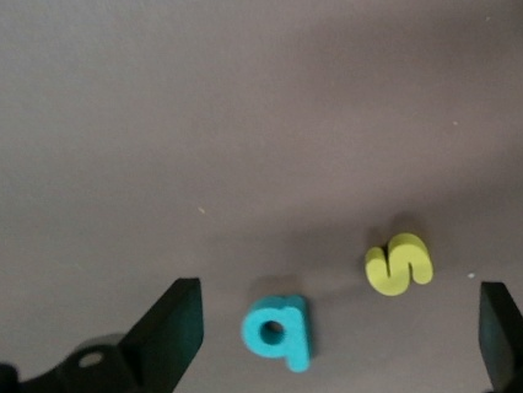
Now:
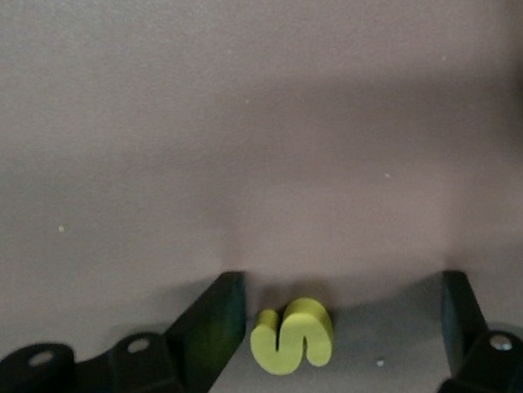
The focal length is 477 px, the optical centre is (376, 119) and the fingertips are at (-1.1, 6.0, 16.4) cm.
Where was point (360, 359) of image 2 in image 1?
[455, 273]
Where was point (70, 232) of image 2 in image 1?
[209, 212]
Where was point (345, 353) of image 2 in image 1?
[443, 269]
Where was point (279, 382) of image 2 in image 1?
[394, 301]
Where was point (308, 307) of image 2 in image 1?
[407, 239]
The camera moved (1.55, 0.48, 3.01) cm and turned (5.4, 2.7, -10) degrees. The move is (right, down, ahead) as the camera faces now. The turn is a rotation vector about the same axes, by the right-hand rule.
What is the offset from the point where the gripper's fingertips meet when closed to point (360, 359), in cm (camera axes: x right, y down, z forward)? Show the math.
In image 1: (455, 273)
Lens distortion: small
Without the rotation = (455, 273) rotated by (-5.4, -2.7, 10) degrees = (402, 333)
Disparity in x = 402 − 360 = 42 px
Pixels from centre = 402 − 376 = 26 px
Depth = (focal length × move right − pixels from centre × move ahead) / disparity = (477 × 1.55 − 26 × 3.01) / 42 = (739.35 − 78.26) / 42 = 661.09 / 42 = 15.7 cm
Right of the camera = (x − centre x) × depth / focal length = (360 − 376) × 15.7 / 477 = -0.5 cm
Down from the camera = (y − centre y) × depth / focal length = (359 − 119) × 15.7 / 477 = 7.9 cm
From the fingertips = (right, down, depth) − fingertips = (-0.5, 7.9, 15.7) − (-1.1, 6.0, 16.4) = (0.6, 1.9, -0.7) cm
Between the fingers? no
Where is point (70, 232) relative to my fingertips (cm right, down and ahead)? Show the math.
In image 1: (209, 212)
Lens distortion: small
Without the rotation = (209, 212) rotated by (-5.4, -2.7, 10) degrees = (161, 228)
Disparity in x = 161 − 70 = 91 px
Pixels from centre = 161 − 376 = -215 px
Depth = (focal length × move right − pixels from centre × move ahead) / disparity = (477 × 1.55 − (-215) × 3.01) / 91 = (739.35 − (-647.15)) / 91 = 1386.5 / 91 = 15.2 cm
Right of the camera = (x − centre x) × depth / focal length = (70 − 376) × 15.2 / 477 = -9.8 cm
Down from the camera = (y − centre y) × depth / focal length = (232 − 119) × 15.2 / 477 = 3.6 cm
From the fingertips = (right, down, depth) − fingertips = (-9.8, 3.6, 15.2) − (-1.1, 6.0, 16.4) = (-8.7, -2.4, -1.2) cm
Between the fingers? no
